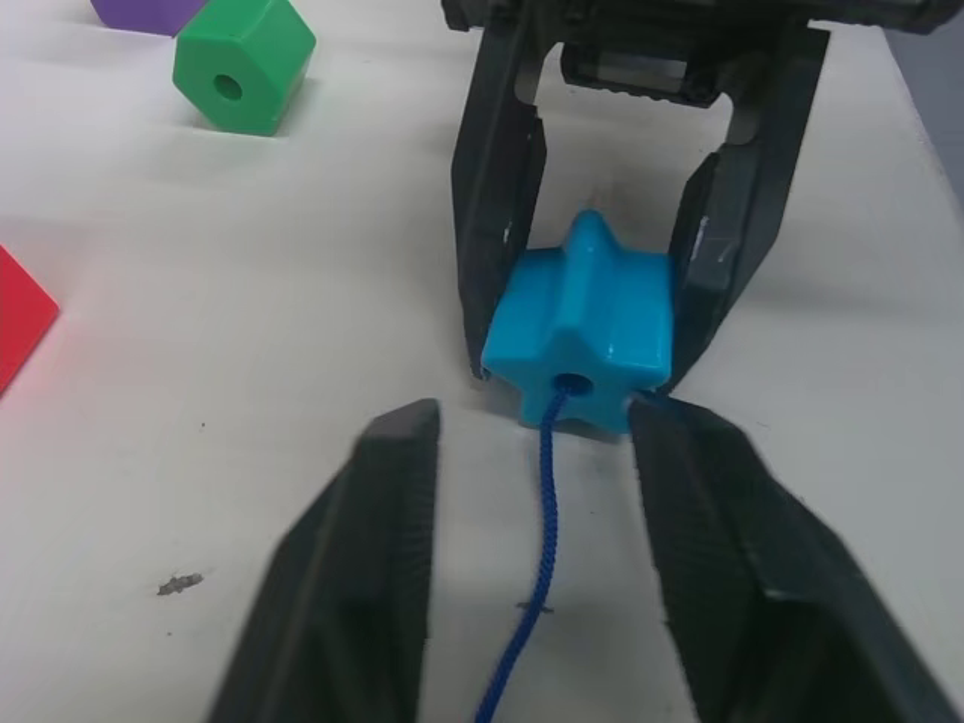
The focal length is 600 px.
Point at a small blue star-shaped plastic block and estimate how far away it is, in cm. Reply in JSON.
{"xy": [583, 315], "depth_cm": 9.7}
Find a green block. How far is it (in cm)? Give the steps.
Location: (243, 56)
Opposite edges: (177, 56), (304, 71)
Size in pixels = √((304 - 177)² + (71 - 56)²) = 128 px
Physical size ≈ 3.4 cm
Distance from the camera = focal length · physical size / size in pixels = 600 · 3.4 / 128 = 15.9 cm
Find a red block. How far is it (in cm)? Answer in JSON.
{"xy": [27, 312], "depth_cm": 13.1}
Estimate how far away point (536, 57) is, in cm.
11.9
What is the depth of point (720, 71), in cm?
11.8
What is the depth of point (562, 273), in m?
0.108
